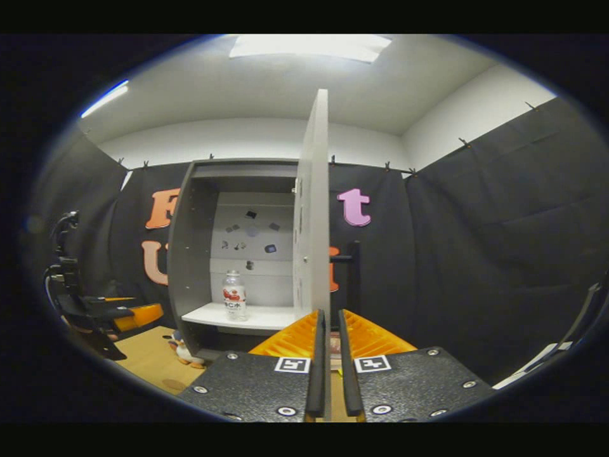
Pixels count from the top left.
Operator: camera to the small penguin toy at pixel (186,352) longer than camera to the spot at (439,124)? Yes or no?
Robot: no
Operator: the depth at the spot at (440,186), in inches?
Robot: Looks like 37.8 in.
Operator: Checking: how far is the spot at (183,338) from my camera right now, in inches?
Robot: Maybe 19.7 in.
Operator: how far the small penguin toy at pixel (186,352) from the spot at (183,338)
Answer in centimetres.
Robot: Somewhere around 7.9 cm.
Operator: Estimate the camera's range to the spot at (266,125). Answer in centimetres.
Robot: The spot at (266,125) sits about 221.7 cm away.
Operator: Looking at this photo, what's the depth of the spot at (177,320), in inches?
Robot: 19.8 in from the camera.
